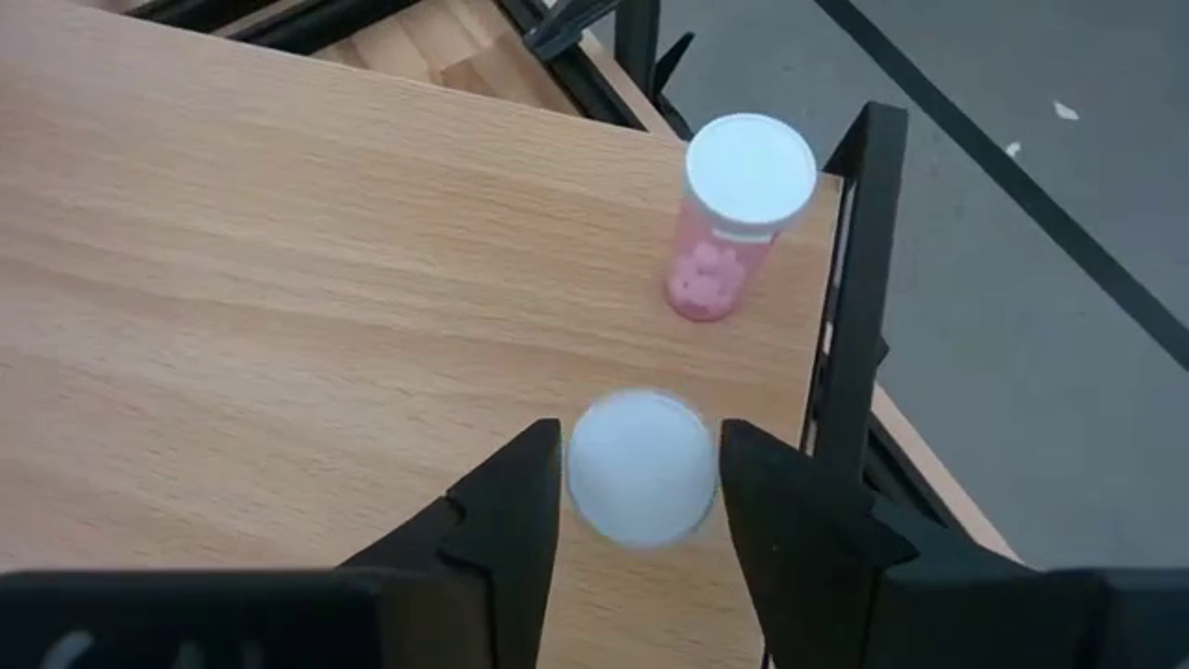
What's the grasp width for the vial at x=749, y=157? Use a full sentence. A gripper closing on the vial at x=749, y=157 needs an opening of about 23 mm.
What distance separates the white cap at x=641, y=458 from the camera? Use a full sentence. The white cap at x=641, y=458 appears at a camera distance of 96 mm.
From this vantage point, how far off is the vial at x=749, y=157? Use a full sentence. The camera's distance to the vial at x=749, y=157 comes out to 122 mm.
